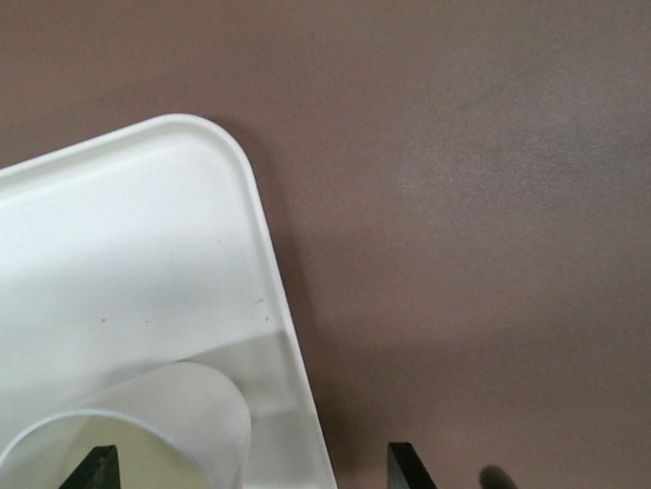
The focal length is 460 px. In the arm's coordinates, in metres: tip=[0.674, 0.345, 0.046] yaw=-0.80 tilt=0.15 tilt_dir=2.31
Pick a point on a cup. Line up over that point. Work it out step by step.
Cup: pixel (177, 421)
Spot straight below the gripper: (253, 450)
Offset right in the picture ≈ -0.019 m
Offset up in the picture ≈ 0.019 m
Picture right, in the arm's axes = (cos(yaw), sin(yaw)) = (cos(-0.80), sin(-0.80)) = (0.697, -0.717)
Picture up, in the arm's axes = (-sin(yaw), cos(yaw)) = (0.717, 0.697)
Move = offset right * picture right + offset up * picture up = -0.019 * (0.697, -0.717) + 0.019 * (0.717, 0.697) = (0.000, 0.027) m
Target = tip + move = (0.674, 0.345) + (0.000, 0.027) = (0.674, 0.372) m
Distance to move = sqrt(0.000^2 + 0.027^2) = 0.027 m
Lined up already (within 0.02 m)? 0.027 >= 0.02, so no
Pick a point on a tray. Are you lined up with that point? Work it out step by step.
Tray: pixel (93, 264)
Spot straight below the gripper: (253, 450)
Offset right in the picture ≈ -0.081 m
Offset up in the picture ≈ 0.065 m
Picture right, in the arm's axes = (cos(yaw), sin(yaw)) = (cos(-0.80), sin(-0.80)) = (0.697, -0.717)
Picture up, in the arm's axes = (-sin(yaw), cos(yaw)) = (0.717, 0.697)
Move = offset right * picture right + offset up * picture up = -0.081 * (0.697, -0.717) + 0.065 * (0.717, 0.697) = (-0.010, 0.103) m
Target = tip + move = (0.674, 0.345) + (-0.010, 0.103) = (0.664, 0.448) m
Distance to move = sqrt((-0.010)^2 + 0.103^2) = 0.103 m
Lined up (within 0.02 m)? 0.103 >= 0.02, so no
